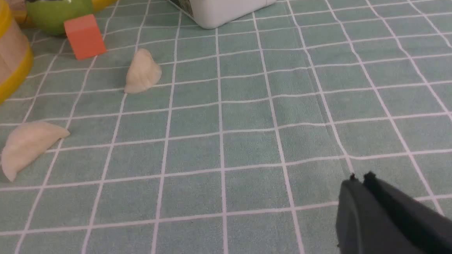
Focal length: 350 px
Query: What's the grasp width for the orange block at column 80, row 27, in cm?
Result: 3.5 cm.
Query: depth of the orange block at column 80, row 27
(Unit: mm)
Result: 396 mm.
